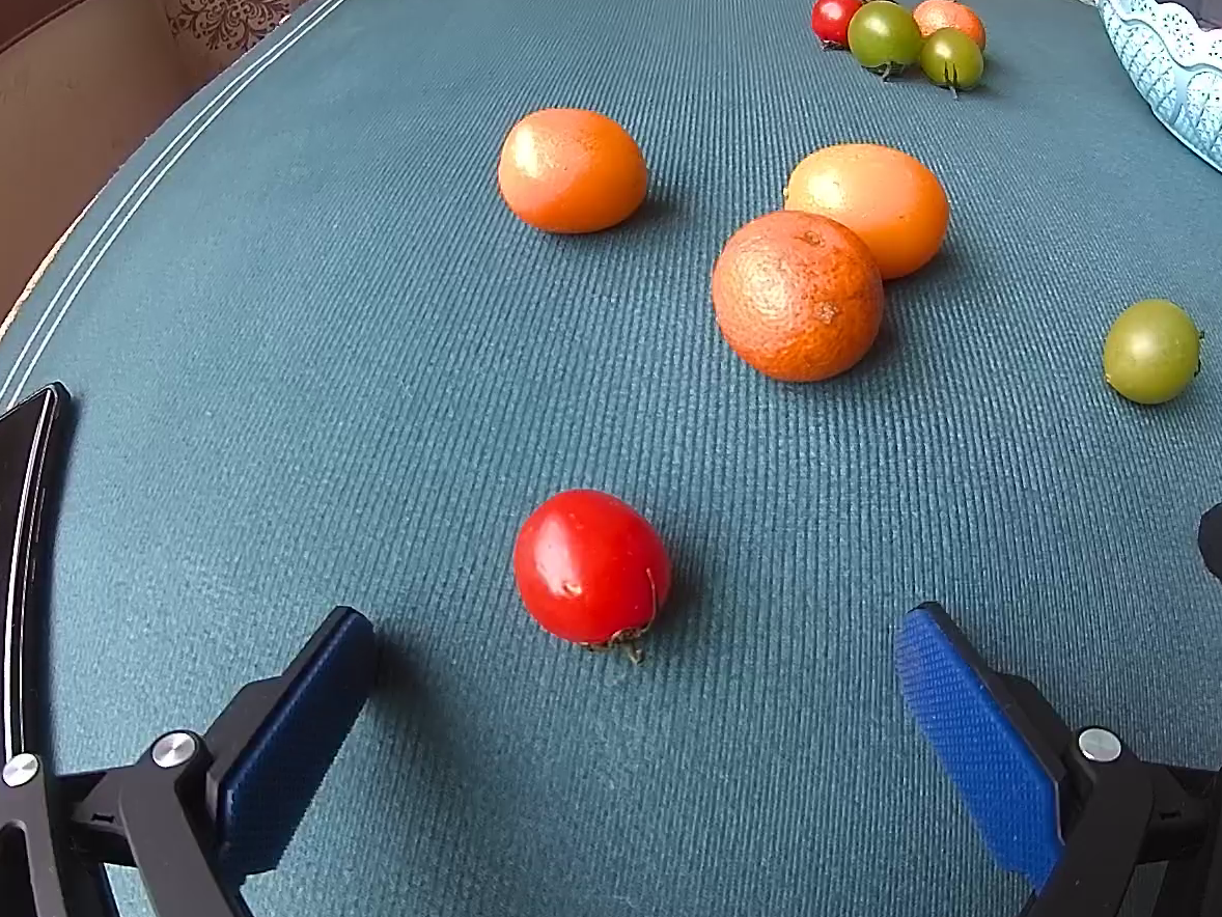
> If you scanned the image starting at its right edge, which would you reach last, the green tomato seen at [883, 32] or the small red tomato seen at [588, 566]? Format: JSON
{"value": "the small red tomato"}
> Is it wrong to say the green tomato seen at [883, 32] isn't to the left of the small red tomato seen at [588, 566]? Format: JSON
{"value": "no"}
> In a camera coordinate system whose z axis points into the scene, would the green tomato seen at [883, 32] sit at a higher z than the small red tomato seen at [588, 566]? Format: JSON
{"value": "yes"}
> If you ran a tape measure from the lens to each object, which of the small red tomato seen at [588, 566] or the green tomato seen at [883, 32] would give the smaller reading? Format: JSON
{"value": "the small red tomato"}
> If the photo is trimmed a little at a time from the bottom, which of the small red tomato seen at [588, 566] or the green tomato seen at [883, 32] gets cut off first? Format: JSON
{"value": "the small red tomato"}
